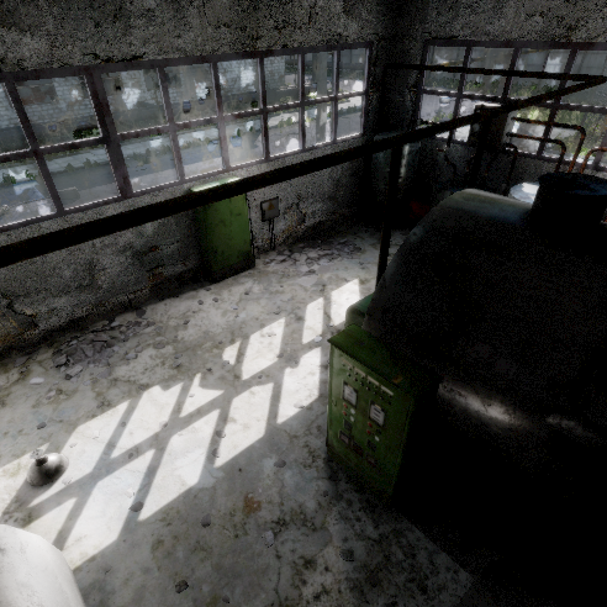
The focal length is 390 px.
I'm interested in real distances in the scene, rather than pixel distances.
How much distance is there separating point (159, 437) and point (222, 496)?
168 centimetres

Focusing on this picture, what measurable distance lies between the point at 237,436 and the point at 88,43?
296 inches

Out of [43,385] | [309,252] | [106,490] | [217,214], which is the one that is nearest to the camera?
[106,490]

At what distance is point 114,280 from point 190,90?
28288mm

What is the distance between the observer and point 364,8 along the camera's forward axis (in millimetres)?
11263

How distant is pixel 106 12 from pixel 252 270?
244 inches

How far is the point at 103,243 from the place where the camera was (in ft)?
29.2

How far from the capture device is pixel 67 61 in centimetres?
727

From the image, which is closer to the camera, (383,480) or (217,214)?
(383,480)

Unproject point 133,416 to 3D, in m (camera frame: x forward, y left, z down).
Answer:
(7.09, 3.15, 2.11)

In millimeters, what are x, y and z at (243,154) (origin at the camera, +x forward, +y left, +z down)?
(22081, 3301, -7981)

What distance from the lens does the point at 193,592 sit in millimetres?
4725

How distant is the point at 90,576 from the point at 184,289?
23.1 ft

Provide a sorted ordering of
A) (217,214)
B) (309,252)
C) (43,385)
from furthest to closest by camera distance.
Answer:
(309,252) > (217,214) > (43,385)

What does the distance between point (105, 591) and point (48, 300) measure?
6.17 meters

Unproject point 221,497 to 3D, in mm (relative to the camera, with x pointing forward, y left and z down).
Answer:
(5775, 1257, 2974)

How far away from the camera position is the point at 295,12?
9936 millimetres

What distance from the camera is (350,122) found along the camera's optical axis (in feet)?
92.8

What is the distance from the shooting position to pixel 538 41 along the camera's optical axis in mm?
9980

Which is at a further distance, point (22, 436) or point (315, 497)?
point (22, 436)

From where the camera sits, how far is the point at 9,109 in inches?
988

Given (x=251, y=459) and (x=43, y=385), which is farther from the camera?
(x=43, y=385)

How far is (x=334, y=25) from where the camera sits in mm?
10837
